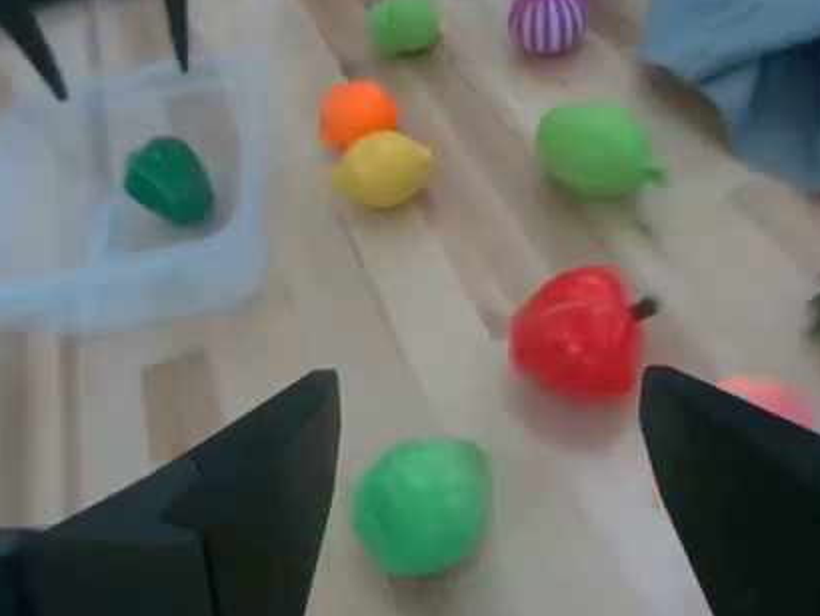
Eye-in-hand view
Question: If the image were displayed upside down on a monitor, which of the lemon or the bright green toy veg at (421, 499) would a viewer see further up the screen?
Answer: the bright green toy veg

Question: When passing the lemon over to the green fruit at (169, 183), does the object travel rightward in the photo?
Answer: no

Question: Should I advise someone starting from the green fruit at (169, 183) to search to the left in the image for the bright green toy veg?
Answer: no

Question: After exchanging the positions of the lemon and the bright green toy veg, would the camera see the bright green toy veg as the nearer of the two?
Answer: no

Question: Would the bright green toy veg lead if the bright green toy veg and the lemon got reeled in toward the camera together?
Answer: yes

